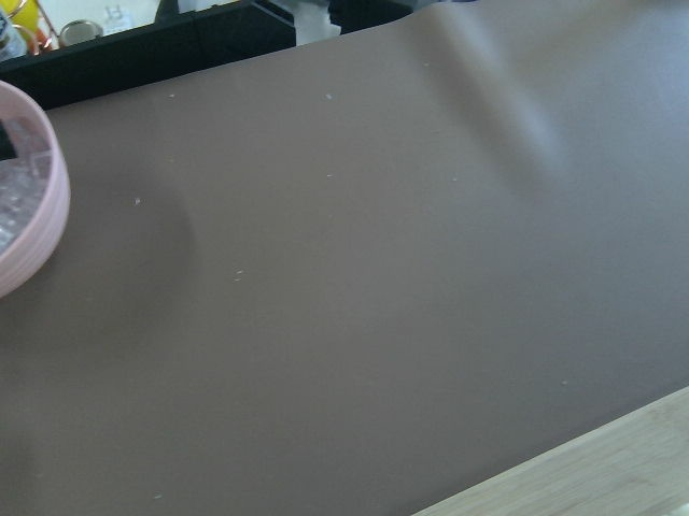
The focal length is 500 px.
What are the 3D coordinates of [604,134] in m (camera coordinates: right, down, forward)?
(0.269, -0.131, 0.519)

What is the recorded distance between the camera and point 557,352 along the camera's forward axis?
1.413 ft

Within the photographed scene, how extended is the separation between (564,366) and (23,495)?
0.44m

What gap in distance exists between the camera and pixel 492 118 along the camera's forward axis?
518 mm

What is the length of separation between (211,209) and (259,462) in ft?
0.74

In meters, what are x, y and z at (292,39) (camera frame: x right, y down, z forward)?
(-0.057, -0.241, 0.543)

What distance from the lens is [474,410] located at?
408 millimetres

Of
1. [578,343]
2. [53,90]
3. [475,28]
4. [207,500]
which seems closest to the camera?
[207,500]

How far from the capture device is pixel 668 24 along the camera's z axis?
0.58 m

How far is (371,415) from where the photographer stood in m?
0.40

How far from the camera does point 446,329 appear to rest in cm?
43.2

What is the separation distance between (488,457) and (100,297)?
34.6 centimetres

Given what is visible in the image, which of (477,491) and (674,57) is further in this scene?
(674,57)

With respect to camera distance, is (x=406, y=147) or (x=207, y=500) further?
(x=406, y=147)

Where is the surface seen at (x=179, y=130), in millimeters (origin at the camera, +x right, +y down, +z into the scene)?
(-163, -128, 492)

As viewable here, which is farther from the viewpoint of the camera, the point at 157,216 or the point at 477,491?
the point at 157,216

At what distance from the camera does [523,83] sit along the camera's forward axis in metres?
0.54

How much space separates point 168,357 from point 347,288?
15.9 centimetres

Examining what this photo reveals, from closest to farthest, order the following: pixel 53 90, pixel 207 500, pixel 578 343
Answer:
pixel 207 500
pixel 578 343
pixel 53 90

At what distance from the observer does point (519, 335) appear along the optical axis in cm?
43.4

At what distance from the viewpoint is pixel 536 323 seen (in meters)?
0.44

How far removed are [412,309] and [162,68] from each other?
349 millimetres

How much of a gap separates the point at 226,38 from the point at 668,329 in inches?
19.93
